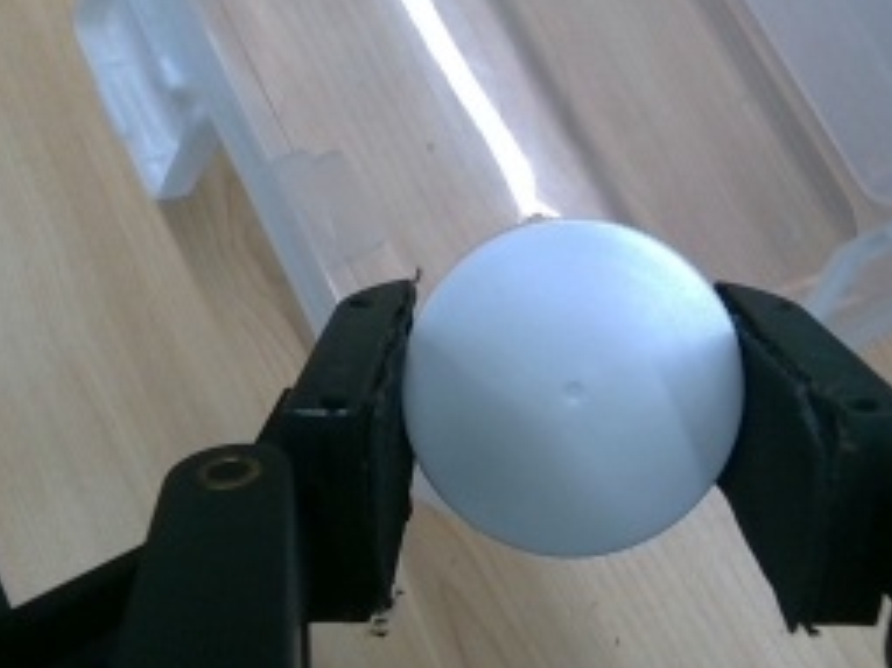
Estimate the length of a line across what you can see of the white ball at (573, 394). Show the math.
Physical span ≈ 3.8 cm
Edge pixels: (573, 222), (573, 554)
Span in pixels = 554 - 222 = 332 px
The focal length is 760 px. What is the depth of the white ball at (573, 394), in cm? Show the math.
Depth = focal length × physical span / span in pixels = 760 × 3.8 / 332 = 8.7 cm
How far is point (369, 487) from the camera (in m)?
0.074
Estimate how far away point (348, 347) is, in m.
0.085
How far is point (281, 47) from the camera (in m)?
0.293
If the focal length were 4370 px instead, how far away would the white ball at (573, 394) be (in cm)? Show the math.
Depth = focal length × physical span / span in pixels = 4370 × 3.8 / 332 = 50.0 cm
